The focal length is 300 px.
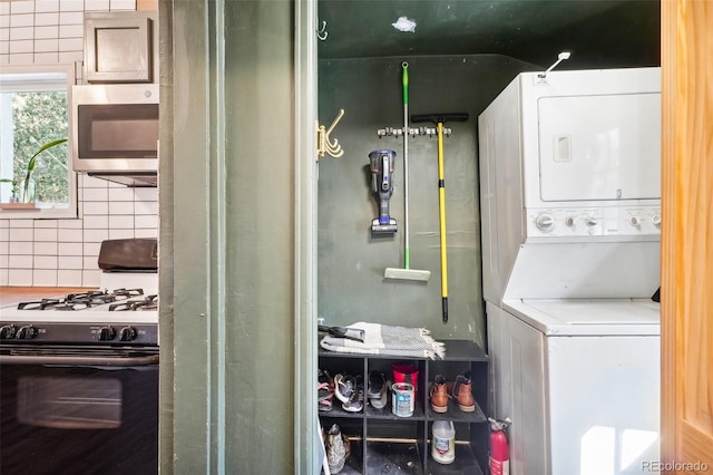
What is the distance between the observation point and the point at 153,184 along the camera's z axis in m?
1.67

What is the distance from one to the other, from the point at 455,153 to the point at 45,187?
2489 millimetres

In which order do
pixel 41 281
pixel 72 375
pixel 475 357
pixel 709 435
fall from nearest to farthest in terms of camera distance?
pixel 709 435 → pixel 72 375 → pixel 475 357 → pixel 41 281

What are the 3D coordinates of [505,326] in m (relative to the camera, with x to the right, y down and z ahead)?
(0.71, 0.42, 1.42)

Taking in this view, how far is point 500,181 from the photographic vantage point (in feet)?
4.80

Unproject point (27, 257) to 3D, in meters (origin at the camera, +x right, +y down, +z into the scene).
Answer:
(-1.92, 0.11, 1.74)

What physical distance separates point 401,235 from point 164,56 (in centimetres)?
142

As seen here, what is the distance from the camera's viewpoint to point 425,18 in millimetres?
1432

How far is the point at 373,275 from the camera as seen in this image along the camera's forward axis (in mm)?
1819

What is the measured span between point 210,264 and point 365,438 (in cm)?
127

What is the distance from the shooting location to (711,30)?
0.46 m

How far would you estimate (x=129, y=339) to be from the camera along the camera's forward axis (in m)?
1.07

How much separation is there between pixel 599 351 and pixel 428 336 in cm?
79

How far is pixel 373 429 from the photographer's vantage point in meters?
1.73

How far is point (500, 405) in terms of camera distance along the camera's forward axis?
141 centimetres

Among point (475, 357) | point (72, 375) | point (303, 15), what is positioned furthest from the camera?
point (475, 357)

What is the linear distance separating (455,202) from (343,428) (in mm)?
1450

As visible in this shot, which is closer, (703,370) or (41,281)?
(703,370)

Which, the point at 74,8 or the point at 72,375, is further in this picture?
the point at 74,8

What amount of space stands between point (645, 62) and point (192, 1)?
2.20 metres

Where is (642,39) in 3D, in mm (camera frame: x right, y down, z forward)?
(1435, -993, 1503)

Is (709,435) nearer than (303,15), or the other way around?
(709,435)

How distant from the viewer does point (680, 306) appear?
19.6 inches
